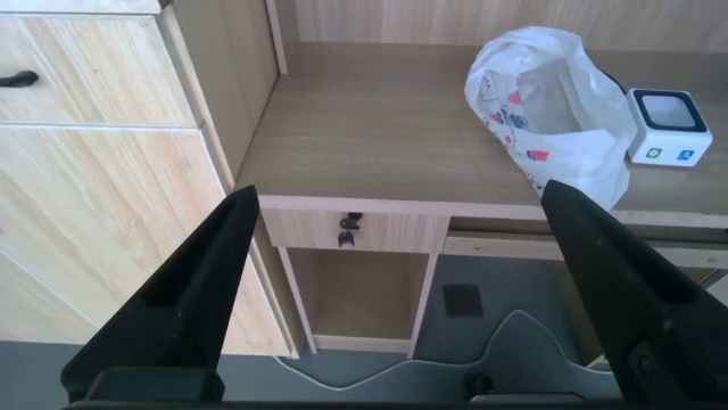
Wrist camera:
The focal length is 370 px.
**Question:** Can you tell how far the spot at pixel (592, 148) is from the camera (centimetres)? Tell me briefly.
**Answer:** It's roughly 43.4 centimeters from the lens.

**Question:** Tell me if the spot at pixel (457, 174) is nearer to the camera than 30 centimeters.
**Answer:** no

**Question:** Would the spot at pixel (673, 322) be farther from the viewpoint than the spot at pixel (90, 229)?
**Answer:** no

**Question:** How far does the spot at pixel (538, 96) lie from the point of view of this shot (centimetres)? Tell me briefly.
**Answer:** 65.9 centimeters or so.

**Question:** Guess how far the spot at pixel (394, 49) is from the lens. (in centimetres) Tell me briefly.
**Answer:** I'd say 77.1 centimeters.

